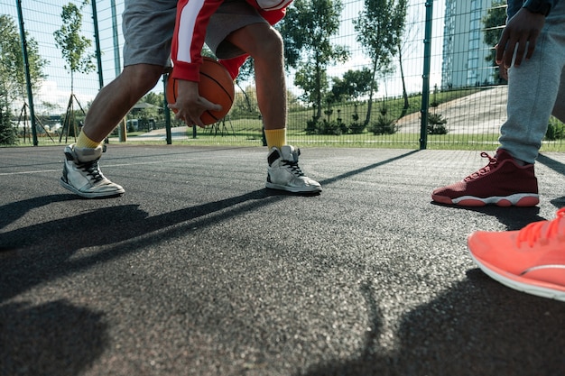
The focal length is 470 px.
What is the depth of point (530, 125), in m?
1.365
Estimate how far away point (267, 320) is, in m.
0.776
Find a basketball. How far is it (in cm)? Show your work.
Pixel: (209, 89)
Edges: (167, 84), (234, 93)
Size in pixels = sqrt((234 - 167)**2 + (93 - 84)**2) = 68 px
Physical size ~ 22.2 cm
Distance from the camera = focal length * physical size / size in pixels = 470 * 22.2 / 68 = 153.4 cm
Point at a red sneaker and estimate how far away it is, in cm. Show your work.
Pixel: (494, 185)
Edges: (431, 195), (536, 178)
Size in pixels = sqrt((536 - 431)**2 + (195 - 178)**2) = 106 px
Physical size ~ 31.5 cm
Distance from the camera = focal length * physical size / size in pixels = 470 * 31.5 / 106 = 139.7 cm
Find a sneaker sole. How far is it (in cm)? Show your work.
Pixel: (491, 200)
Edges: (431, 198), (539, 200)
Size in pixels = sqrt((539 - 431)**2 + (200 - 198)**2) = 108 px
Physical size ~ 31.6 cm
Distance from the camera = focal length * physical size / size in pixels = 470 * 31.6 / 108 = 137.5 cm
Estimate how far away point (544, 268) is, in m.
0.846
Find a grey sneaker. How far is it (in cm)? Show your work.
Pixel: (87, 174)
Edges: (65, 147), (107, 197)
Size in pixels = sqrt((107 - 65)**2 + (197 - 147)**2) = 65 px
Physical size ~ 22.8 cm
Distance from the camera = focal length * physical size / size in pixels = 470 * 22.8 / 65 = 164.9 cm
